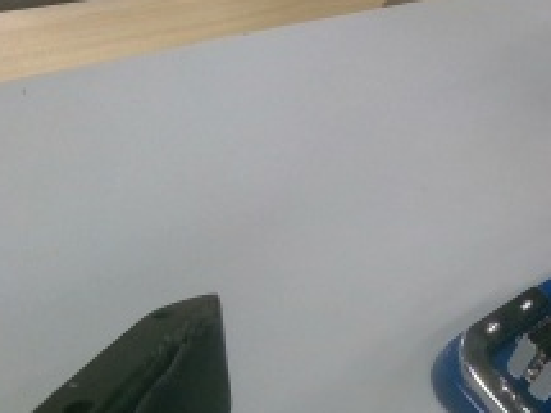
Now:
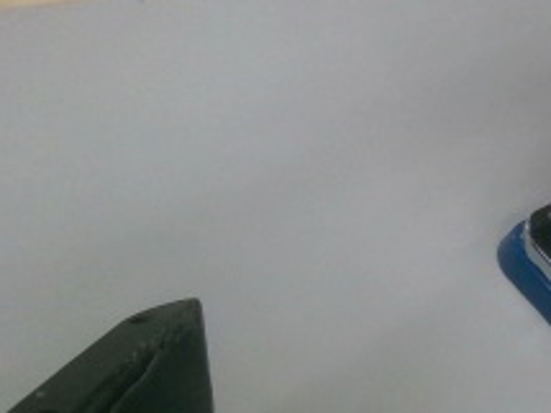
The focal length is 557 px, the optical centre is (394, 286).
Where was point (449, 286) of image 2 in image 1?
out of view
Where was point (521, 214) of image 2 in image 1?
[460, 324]
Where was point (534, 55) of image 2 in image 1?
[473, 128]
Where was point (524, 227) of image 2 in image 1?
[460, 343]
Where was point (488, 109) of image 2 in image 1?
[423, 195]
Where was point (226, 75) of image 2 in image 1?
[126, 175]
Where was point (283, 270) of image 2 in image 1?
out of view
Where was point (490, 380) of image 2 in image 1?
out of view
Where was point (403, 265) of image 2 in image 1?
[323, 401]
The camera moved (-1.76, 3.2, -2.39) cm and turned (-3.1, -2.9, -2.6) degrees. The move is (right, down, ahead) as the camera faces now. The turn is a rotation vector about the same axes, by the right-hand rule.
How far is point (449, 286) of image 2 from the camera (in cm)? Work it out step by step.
Match in image 1: out of view, so can't triangulate
Depth by eye ≈ 19.3 cm
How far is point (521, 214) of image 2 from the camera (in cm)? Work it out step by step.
Match in image 1: (460, 324)
Lens distortion: small
Without the rotation = (460, 324) rotated by (3.1, 2.9, 2.6) degrees = (487, 298)
Disparity in y = 298 − 214 = 84 px
Pixels from centre = 298 − 286 = 12 px
Depth = (focal length × move down − pixels from centre × move ahead) / disparity = (557 × 3.2 − 12 × (-2.39)) / 84 = (1782.4 − (-28.68)) / 84 = 1811.08 / 84 = 21.6 cm
